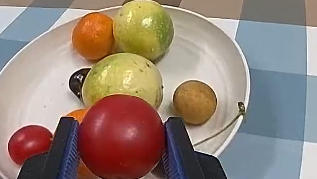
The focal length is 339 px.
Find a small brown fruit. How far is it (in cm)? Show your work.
Position in the image: (194, 101)
Endpoints: (175, 89), (212, 115)
Size in the image = sqrt((212 - 175)^2 + (115 - 89)^2) = 45 px
True size ≈ 2.9 cm
Distance from the camera = focal length * true size / size in the image = 339 * 2.9 / 45 = 21.8 cm
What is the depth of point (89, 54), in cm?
28.4
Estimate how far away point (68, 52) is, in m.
0.308
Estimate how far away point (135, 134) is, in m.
0.106
